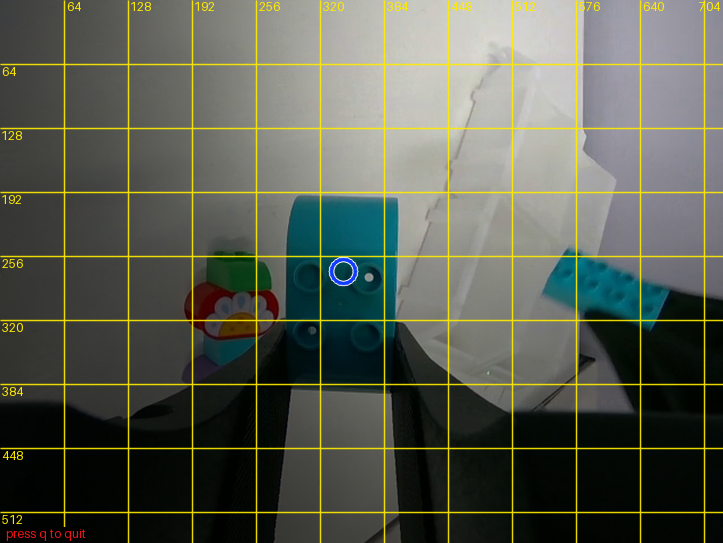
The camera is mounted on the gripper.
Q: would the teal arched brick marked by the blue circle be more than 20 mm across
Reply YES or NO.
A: YES
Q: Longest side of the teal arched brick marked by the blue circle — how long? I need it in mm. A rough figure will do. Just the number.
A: 57
